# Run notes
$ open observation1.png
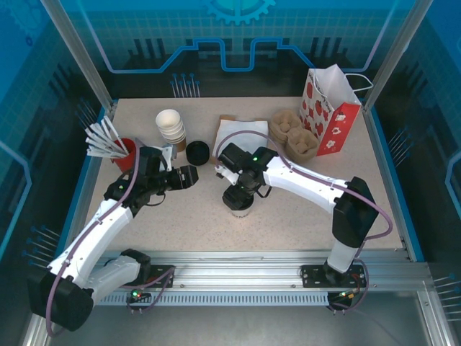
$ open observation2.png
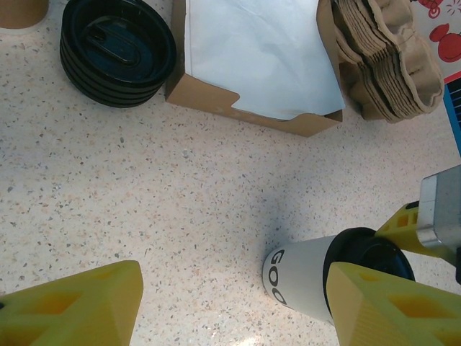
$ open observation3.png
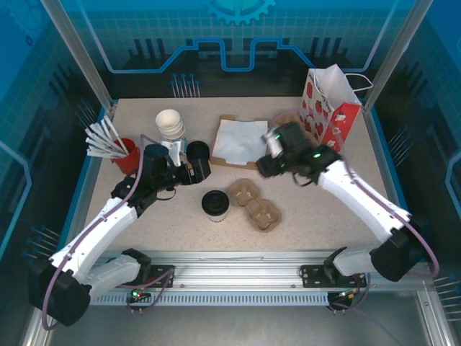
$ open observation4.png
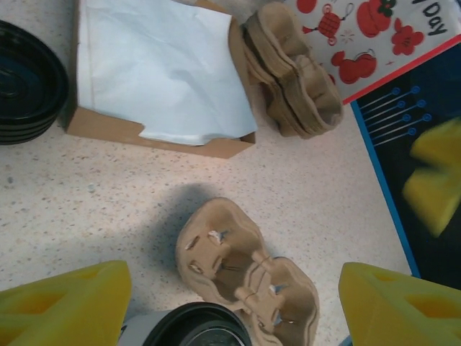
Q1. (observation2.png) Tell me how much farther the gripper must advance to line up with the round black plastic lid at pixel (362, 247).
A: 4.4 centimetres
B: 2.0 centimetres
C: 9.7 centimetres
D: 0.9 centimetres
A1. C

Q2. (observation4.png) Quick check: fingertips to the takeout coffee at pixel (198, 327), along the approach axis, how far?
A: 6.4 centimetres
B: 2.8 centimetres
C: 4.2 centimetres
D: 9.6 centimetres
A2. C

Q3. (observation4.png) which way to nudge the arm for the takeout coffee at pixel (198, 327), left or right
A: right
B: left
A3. B

